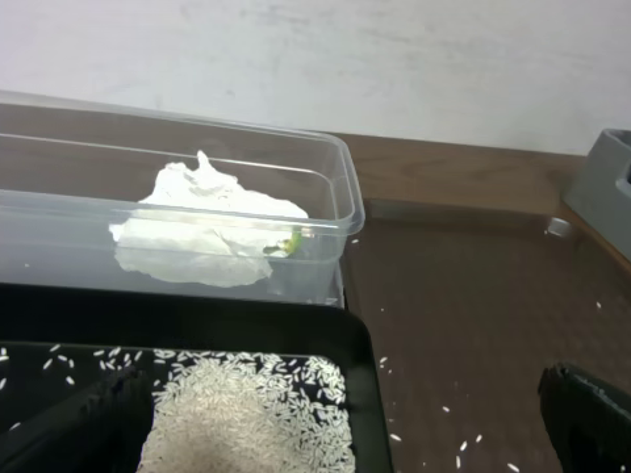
- What's the horizontal offset of the black tray at pixel (x=17, y=315) from the tool tip in this view (meters)?
- left 0.192 meters
- Along the gripper's pointing direction, how far is the fingertip plane from the black tray at pixel (x=17, y=315) (meters)?
- around 0.133 meters
